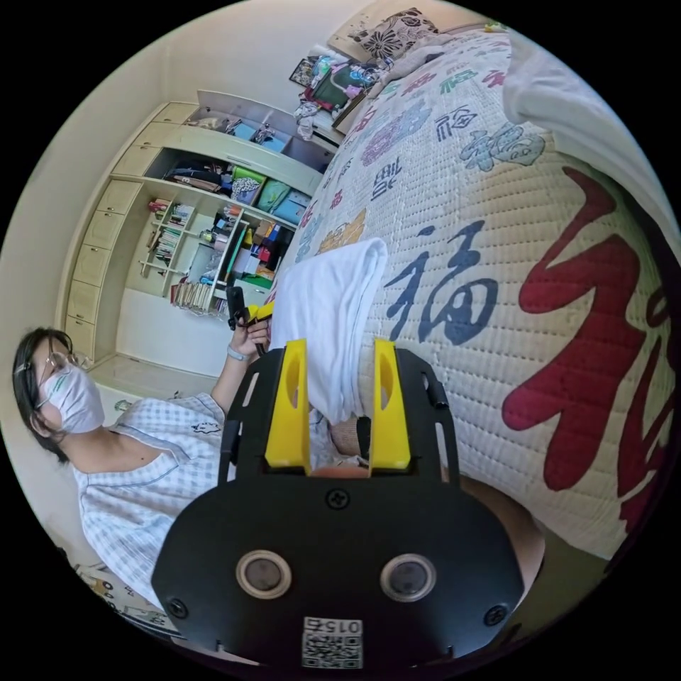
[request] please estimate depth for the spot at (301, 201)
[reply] About 2.182 m
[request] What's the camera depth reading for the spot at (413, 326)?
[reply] About 0.148 m
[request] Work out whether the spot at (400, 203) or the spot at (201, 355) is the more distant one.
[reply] The spot at (201, 355)
